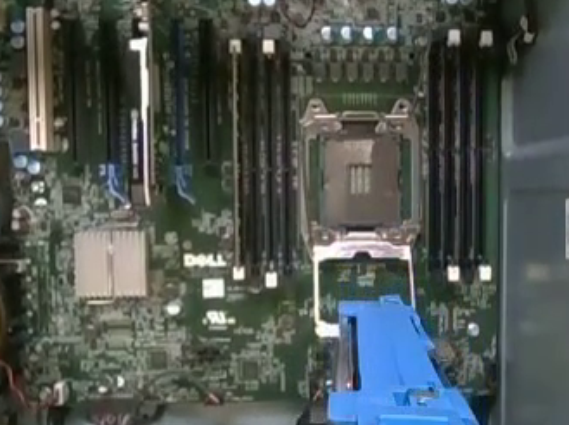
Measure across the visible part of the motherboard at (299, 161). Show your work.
Physical size ≈ 31.3 cm
Edge pixels: (4, 172), (495, 154)
Size in pixels = √((495 − 4)² + (172 − 154)²) = 491 px
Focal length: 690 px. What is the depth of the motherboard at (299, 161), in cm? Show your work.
Depth = focal length × physical size ÷ size in pixels = 690 × 31.3 ÷ 491 = 44.0 cm
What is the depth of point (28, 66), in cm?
41.7
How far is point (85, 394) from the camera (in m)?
0.445
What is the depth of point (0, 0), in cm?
41.0
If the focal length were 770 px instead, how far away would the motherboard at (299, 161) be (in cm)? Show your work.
Depth = focal length × physical size ÷ size in pixels = 770 × 31.3 ÷ 491 = 49.1 cm
